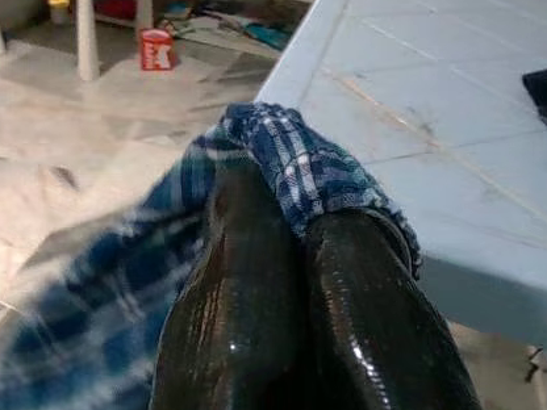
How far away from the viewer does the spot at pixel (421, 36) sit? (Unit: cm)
Around 51.1 cm.

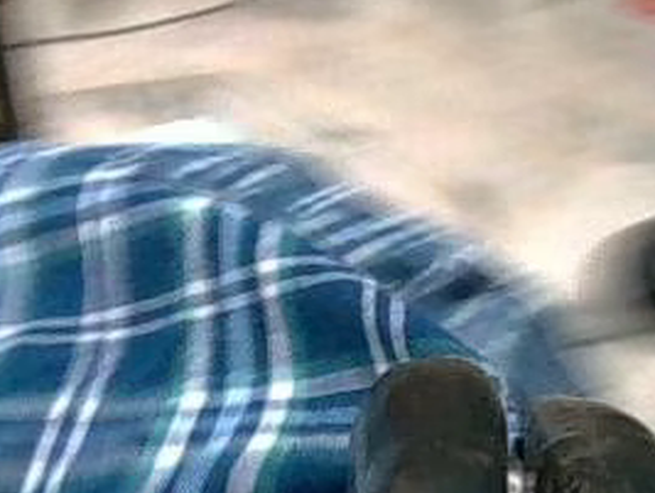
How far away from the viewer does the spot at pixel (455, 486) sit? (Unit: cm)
Around 6.7 cm.

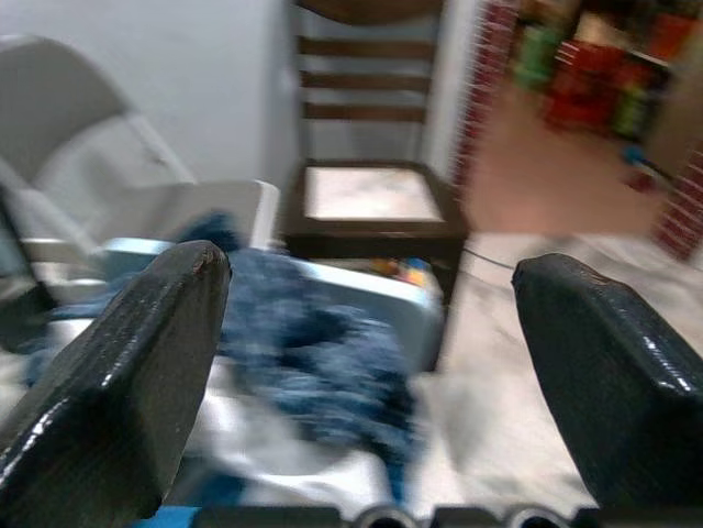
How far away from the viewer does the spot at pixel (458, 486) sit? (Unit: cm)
Around 92.9 cm.

